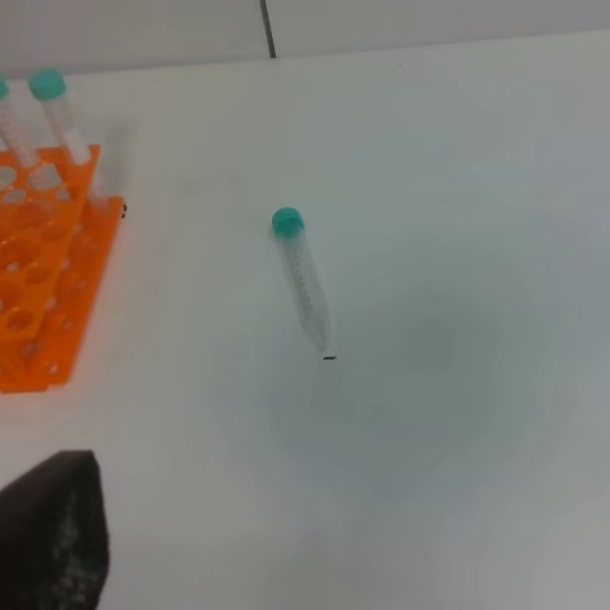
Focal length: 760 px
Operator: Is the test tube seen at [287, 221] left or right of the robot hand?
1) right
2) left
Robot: 2
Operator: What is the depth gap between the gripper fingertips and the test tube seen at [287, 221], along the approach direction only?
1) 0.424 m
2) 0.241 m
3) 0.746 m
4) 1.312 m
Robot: 1
